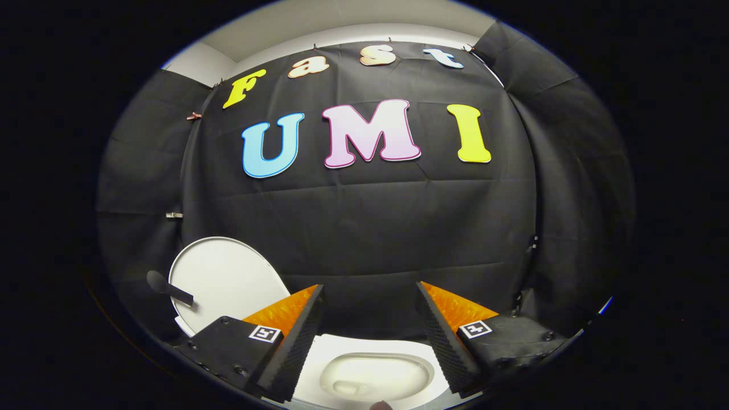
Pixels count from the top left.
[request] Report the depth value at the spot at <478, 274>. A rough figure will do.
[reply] 650 mm from the camera.
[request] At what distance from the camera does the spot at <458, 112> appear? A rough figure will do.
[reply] Looks like 628 mm.
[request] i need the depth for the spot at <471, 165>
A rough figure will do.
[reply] Roughly 641 mm from the viewpoint.
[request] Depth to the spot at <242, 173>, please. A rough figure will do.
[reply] About 694 mm from the camera.
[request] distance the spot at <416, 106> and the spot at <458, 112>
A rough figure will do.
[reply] It comes to 187 mm.
